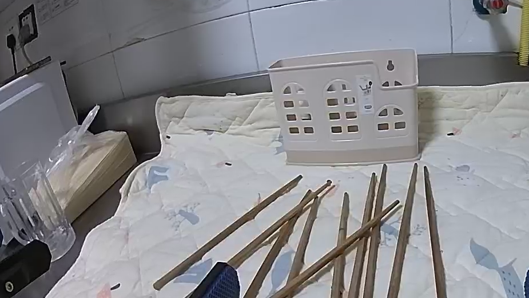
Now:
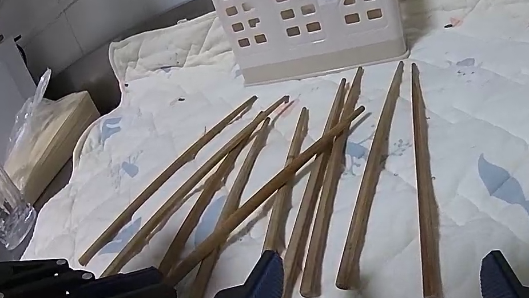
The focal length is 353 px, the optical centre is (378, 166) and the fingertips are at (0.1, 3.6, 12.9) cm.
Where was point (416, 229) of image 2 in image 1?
[432, 280]
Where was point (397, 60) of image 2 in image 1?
[412, 161]
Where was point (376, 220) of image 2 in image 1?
[405, 275]
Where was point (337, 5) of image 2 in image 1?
[373, 115]
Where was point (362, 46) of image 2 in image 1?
[387, 148]
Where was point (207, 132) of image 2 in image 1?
[263, 199]
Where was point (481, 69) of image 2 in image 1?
[473, 175]
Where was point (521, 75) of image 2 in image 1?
[502, 182]
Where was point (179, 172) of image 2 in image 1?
[243, 228]
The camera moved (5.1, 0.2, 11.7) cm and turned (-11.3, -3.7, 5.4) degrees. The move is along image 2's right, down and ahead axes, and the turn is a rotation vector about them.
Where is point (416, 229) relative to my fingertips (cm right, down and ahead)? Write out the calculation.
Match in image 1: (432, 280)
Lens distortion: small
Corrected for the turn = (432, 280) rotated by (11.3, 3.7, -5.4) degrees = (460, 201)
Parallax in x = 460 - 416 = 44 px
Pixels from centre = 460 - 378 = 82 px
Depth = (focal length * move right - pixels from centre * move ahead) / parallax = (353 * 5.1 - 82 * 11.7) / 44 = (1800.3 - 959.4) / 44 = 840.9 / 44 = 19.1 cm
Right of the camera = (x - centre x) * depth / focal length = (416 - 378) * 19.1 / 353 = 2.1 cm
Down from the camera = (y - centre y) * depth / focal length = (229 - 166) * 19.1 / 353 = 3.4 cm
Offset = (right, down, depth) - fingertips = (2.1, 3.4, 19.1) - (0.1, 3.6, 12.9) = (2.0, -0.2, 6.2) cm
Would the fingertips close on that exact spot? no
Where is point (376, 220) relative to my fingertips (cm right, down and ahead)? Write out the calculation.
Match in image 1: (405, 275)
Lens distortion: small
Corrected for the turn = (405, 275) rotated by (11.3, 3.7, -5.4) degrees = (433, 199)
Parallax in x = 433 - 376 = 57 px
Pixels from centre = 433 - 378 = 55 px
Depth = (focal length * move right - pixels from centre * move ahead) / parallax = (353 * 5.1 - 55 * 11.7) / 57 = (1800.3 - 643.5) / 57 = 1156.8 / 57 = 20.3 cm
Right of the camera = (x - centre x) * depth / focal length = (376 - 378) * 20.3 / 353 = -0.1 cm
Down from the camera = (y - centre y) * depth / focal length = (220 - 166) * 20.3 / 353 = 3.1 cm
Offset = (right, down, depth) - fingertips = (-0.1, 3.1, 20.3) - (0.1, 3.6, 12.9) = (-0.2, -0.5, 7.4) cm
Would the fingertips close on that exact spot? no
